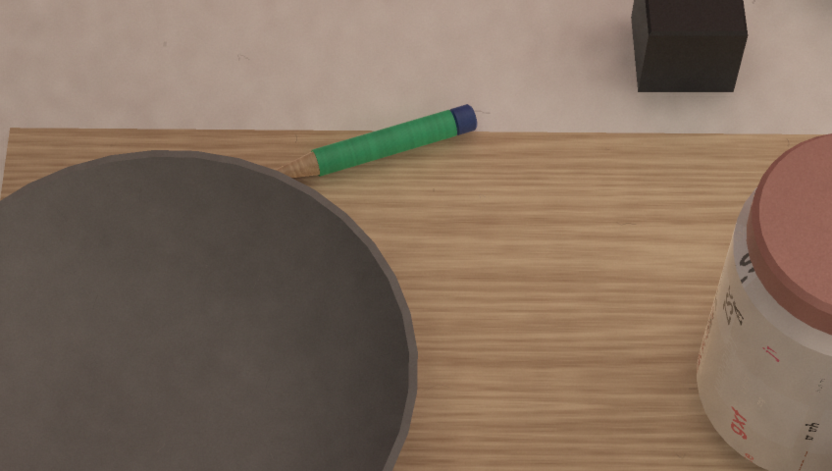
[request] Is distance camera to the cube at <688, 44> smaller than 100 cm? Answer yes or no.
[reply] Yes.
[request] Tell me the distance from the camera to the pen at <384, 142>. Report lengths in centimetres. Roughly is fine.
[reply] 75 cm.
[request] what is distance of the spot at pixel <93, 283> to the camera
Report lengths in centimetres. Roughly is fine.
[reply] 71 cm.
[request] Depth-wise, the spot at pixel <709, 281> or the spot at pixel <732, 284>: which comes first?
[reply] The spot at pixel <732, 284>.
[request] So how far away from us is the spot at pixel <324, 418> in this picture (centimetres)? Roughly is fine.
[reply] 69 cm.
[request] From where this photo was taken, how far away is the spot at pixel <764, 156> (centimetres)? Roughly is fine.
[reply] 76 cm.
